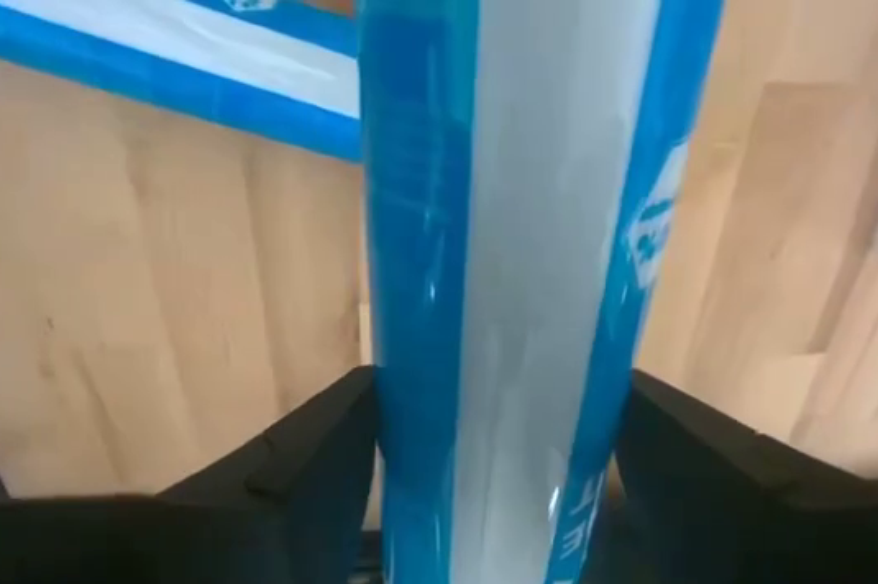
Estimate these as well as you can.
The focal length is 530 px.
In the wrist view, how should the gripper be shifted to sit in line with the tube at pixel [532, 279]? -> right 0 cm, then up 3 cm
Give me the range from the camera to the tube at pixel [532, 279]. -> 7 cm
